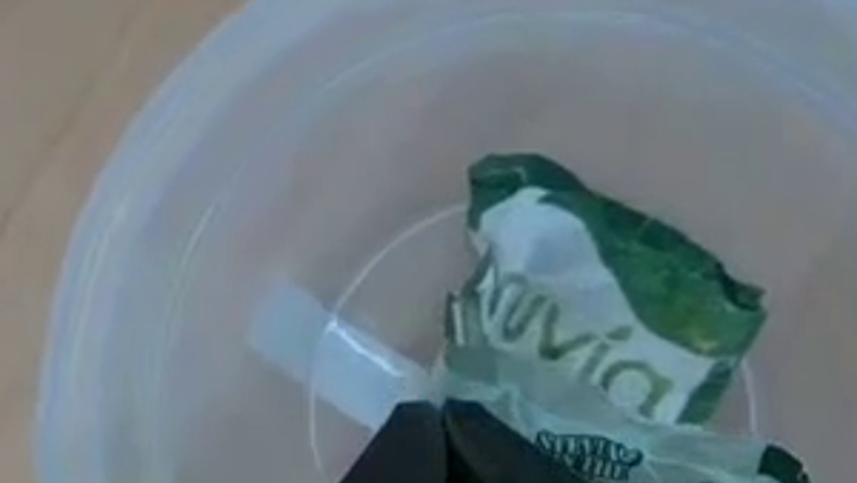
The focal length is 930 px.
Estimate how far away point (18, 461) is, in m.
0.146
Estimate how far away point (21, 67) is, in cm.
15.5
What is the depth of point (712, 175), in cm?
14.1
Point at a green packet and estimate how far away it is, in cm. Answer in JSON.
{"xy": [601, 298], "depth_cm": 12.8}
